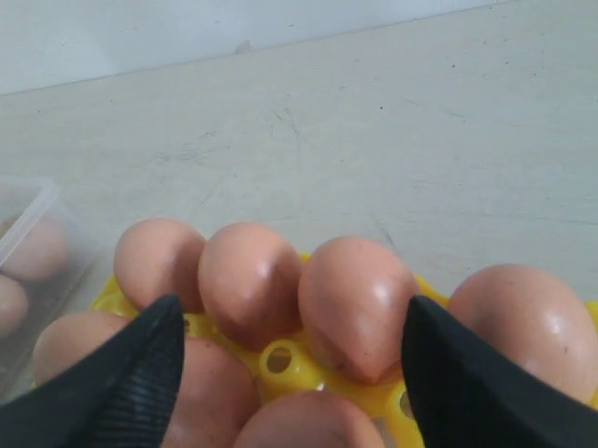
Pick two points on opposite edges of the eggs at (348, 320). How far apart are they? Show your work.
Physical size ≈ 4.4 cm
Edges: (334, 370), (372, 241)
Size in pixels = √((372 - 334)² + (370 - 241)²) = 134 px
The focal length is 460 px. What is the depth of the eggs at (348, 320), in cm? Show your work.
Distance from the camera = focal length · physical size / size in pixels = 460 · 4.4 / 134 = 15.1 cm
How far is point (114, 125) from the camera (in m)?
0.448
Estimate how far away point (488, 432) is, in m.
0.074
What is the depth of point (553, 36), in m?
0.298
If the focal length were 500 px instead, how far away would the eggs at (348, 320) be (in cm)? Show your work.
Distance from the camera = focal length · physical size / size in pixels = 500 · 4.4 / 134 = 16.4 cm
